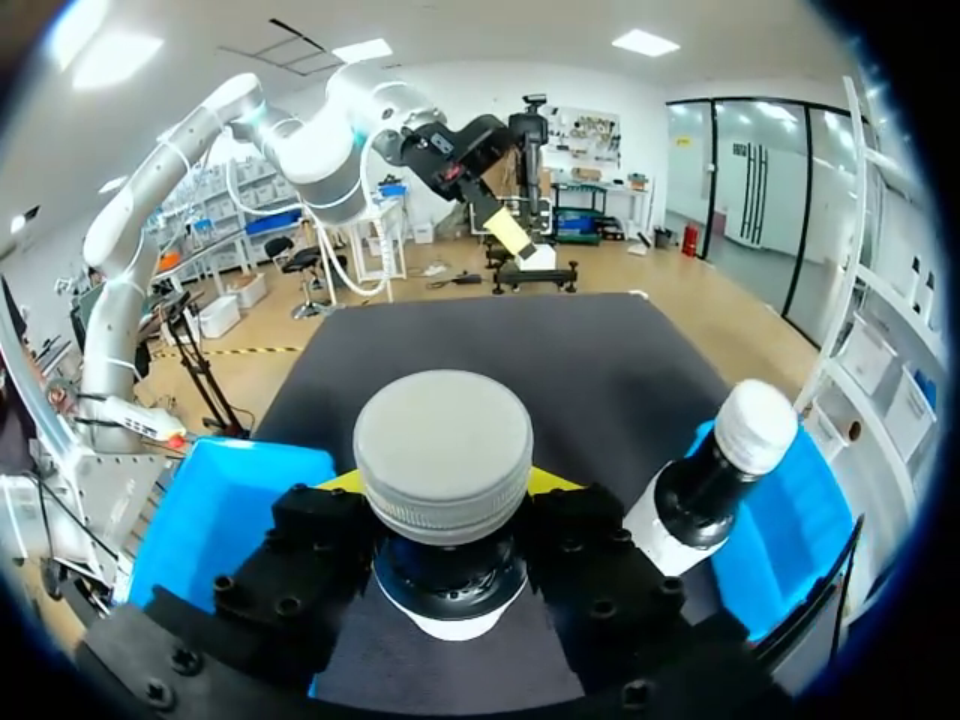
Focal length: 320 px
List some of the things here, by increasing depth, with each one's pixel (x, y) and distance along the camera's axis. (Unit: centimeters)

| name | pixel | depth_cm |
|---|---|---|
| black workbench | [611, 390] | 38.7 |
| black office chair | [275, 249] | 209.4 |
| white storage bin | [219, 317] | 210.0 |
| white storage bin | [248, 296] | 248.6 |
| red fire extinguisher | [690, 234] | 313.4 |
| blue plastic bin | [266, 224] | 335.5 |
| white storage bin | [423, 233] | 379.7 |

